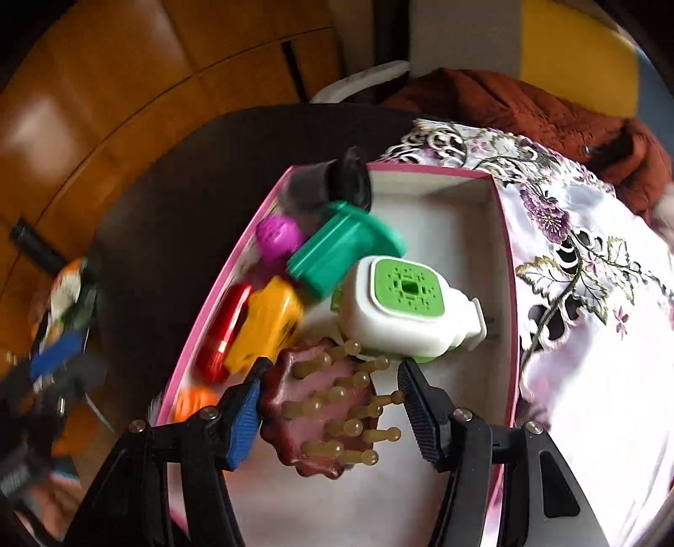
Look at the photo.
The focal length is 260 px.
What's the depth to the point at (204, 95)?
It's 0.604 metres away.
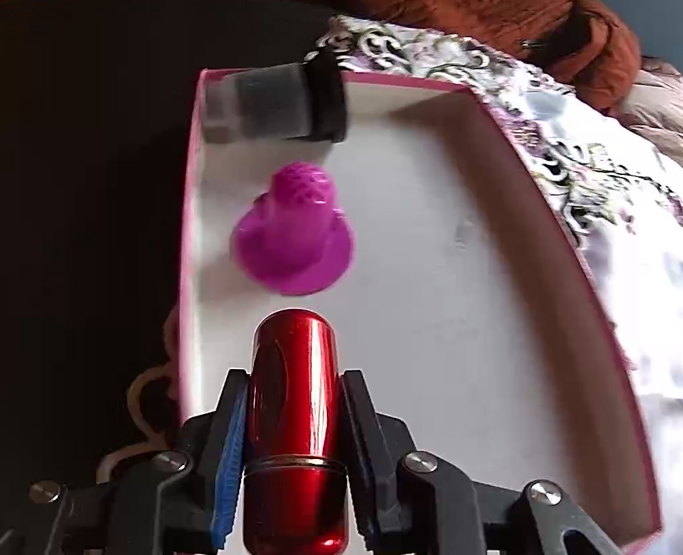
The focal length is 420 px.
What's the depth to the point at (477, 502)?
It's 0.071 metres away.
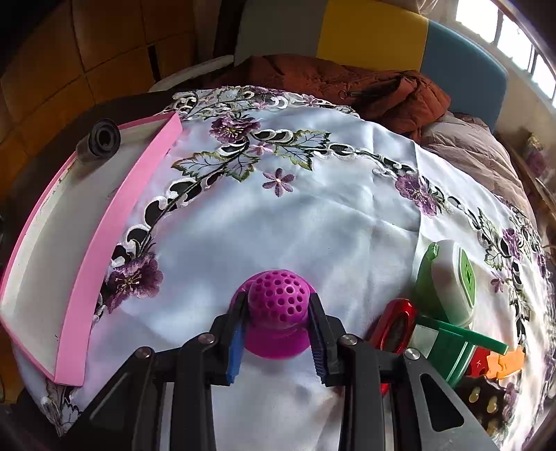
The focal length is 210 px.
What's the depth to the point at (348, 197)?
It's 0.179 metres away.
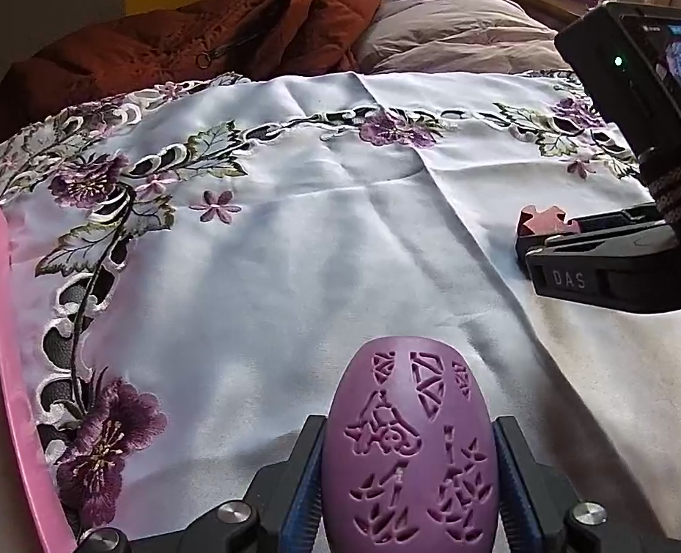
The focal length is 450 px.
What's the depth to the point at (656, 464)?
It's 0.141 metres away.
